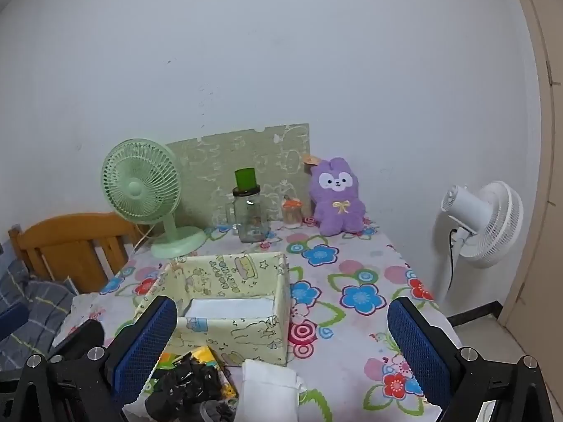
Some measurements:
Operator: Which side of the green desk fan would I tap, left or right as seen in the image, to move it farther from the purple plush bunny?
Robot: Right.
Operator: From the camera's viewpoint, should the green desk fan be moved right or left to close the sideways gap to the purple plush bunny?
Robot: Right.
